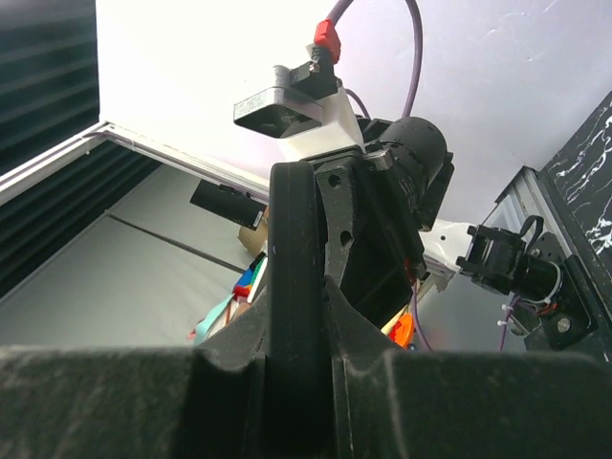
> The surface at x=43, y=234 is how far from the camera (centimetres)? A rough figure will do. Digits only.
298
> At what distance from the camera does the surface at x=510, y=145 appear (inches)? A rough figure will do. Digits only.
29
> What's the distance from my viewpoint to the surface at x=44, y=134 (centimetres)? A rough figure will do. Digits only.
263
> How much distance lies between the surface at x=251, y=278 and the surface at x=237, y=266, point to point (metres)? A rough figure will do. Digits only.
0.37
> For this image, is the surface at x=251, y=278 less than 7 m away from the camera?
Yes
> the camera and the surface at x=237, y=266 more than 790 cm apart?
No
